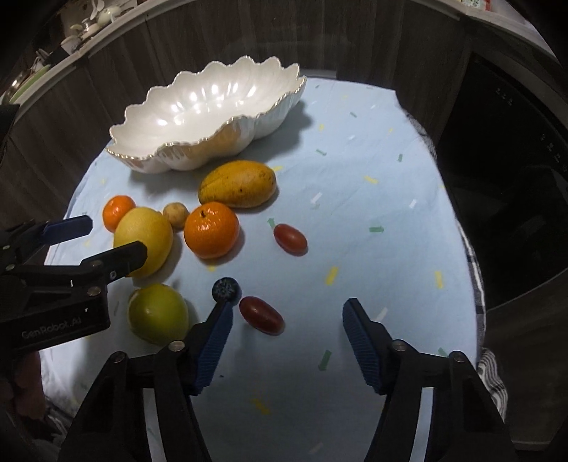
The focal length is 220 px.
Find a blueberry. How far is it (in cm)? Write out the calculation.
Pixel: (225, 290)
Opposite edges: (212, 287), (241, 294)
Size in pixels = sqrt((241 - 212)**2 + (294 - 287)**2) = 30 px
True size ~ 2.2 cm
Distance from the camera = focal length * true size / size in pixels = 220 * 2.2 / 30 = 16.1 cm
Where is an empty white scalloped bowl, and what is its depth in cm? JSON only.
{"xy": [213, 114], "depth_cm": 29.0}
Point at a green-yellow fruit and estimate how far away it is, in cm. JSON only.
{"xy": [158, 313], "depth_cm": 12.0}
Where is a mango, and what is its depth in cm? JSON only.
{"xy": [238, 183], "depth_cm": 17.8}
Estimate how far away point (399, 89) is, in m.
0.496
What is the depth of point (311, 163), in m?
0.224
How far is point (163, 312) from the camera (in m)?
0.123
